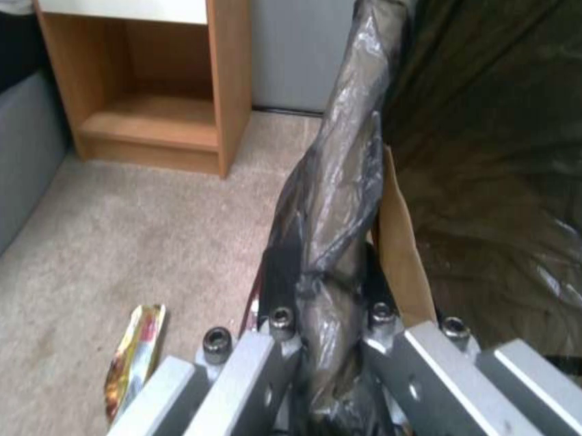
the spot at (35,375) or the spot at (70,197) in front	spot at (35,375)
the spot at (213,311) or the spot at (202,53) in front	spot at (213,311)
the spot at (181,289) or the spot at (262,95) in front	spot at (181,289)
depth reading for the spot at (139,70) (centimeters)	105
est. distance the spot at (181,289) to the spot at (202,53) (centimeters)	61
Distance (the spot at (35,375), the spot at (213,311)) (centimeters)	27
